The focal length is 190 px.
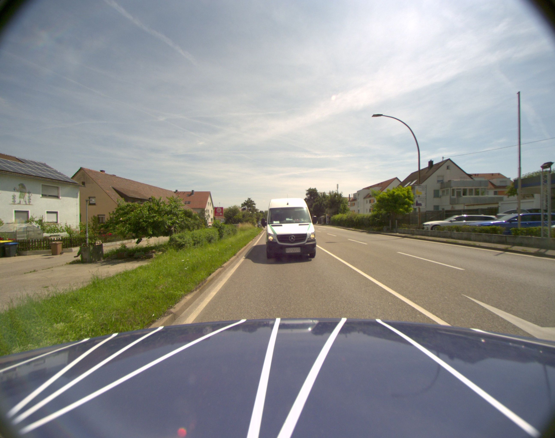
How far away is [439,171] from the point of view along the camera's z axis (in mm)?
34776

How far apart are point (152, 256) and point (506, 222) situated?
67.5 ft

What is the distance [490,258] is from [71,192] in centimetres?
3646

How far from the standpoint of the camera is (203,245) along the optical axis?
1320 cm

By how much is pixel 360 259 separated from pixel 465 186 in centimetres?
3754

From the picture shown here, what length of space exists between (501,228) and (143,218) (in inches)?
802

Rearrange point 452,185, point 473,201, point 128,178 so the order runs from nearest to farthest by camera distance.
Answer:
point 473,201 < point 452,185 < point 128,178

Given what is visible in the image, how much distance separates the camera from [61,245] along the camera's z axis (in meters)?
14.1

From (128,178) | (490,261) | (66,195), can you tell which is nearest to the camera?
(490,261)

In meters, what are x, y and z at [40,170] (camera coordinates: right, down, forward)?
(-26.26, -5.61, 21.46)

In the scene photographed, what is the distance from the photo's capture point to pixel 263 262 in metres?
7.73

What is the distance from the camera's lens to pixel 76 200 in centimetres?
2365

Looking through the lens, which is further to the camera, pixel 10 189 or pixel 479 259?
pixel 10 189

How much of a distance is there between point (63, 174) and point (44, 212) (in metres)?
6.47

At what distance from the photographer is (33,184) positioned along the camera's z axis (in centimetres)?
1943

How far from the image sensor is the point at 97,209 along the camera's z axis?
1169 inches

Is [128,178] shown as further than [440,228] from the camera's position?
Yes

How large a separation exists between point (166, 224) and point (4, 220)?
19.1m

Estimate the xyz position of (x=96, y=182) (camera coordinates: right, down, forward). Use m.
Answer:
(-27.44, -5.79, 29.38)

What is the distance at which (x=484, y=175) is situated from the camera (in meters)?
58.1

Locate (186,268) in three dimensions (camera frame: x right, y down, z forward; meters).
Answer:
(-2.77, 1.42, 5.87)

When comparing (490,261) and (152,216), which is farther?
(152,216)

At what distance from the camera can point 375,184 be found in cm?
6866
